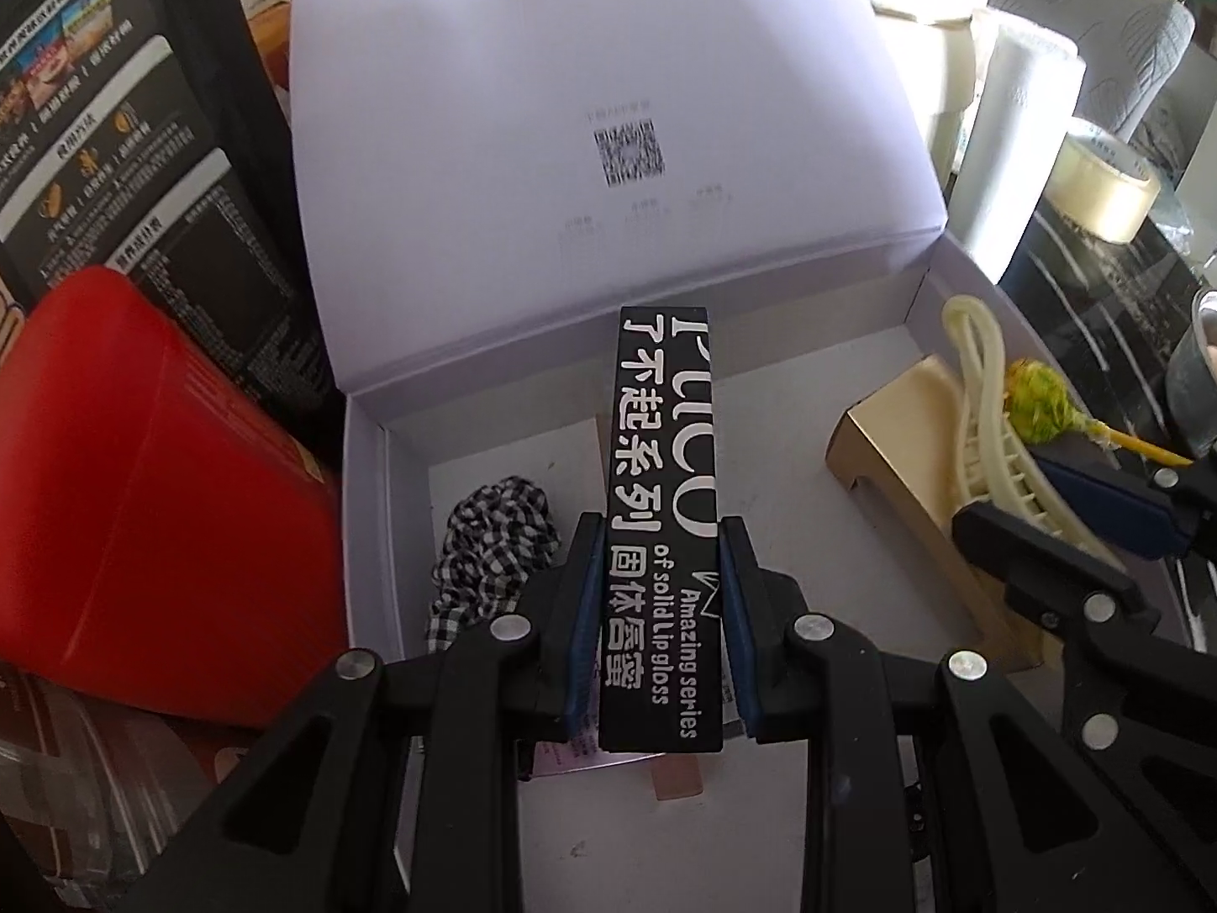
Q: If a spotlight crossed the photo starting at the left edge, would it light the clip seen at (x=995, y=416) before or after lighting the centre? Return JSON.
A: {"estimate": "after"}
Q: Suppose the checkered scrunchie seen at (x=491, y=551) leans over sideways onto the clip seen at (x=995, y=416). Which side of the checkered scrunchie seen at (x=491, y=551) should be propped, right or left, camera's view? Return JSON.
A: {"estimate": "right"}
